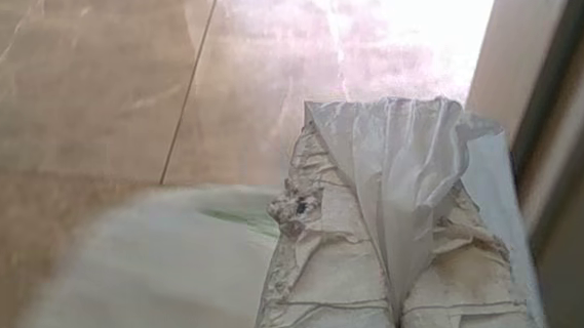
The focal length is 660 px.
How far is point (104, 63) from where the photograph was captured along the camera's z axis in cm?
108.3

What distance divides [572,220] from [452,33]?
2.369 feet

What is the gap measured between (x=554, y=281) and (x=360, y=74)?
59.7 centimetres

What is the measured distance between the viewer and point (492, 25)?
0.626m

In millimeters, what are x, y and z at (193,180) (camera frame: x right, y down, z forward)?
(-137, 23, 932)

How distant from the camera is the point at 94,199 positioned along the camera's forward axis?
2.999 feet

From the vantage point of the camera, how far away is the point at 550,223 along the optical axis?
0.472 meters

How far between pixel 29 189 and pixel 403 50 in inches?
24.17

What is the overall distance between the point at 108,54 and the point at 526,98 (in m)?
0.785

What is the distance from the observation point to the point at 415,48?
3.612 feet

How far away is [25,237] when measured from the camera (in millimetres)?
875

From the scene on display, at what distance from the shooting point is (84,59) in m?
1.086

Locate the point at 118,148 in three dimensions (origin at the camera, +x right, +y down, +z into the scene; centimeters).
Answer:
(-25.1, -2.3, 97.1)

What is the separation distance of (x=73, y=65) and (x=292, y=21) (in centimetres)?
36.8

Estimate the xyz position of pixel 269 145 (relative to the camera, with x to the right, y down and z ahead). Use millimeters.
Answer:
(-33, -28, 971)

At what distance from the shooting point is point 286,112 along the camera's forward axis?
1011 millimetres

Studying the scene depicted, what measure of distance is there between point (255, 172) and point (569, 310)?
1.649ft

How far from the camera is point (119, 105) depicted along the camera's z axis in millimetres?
1025
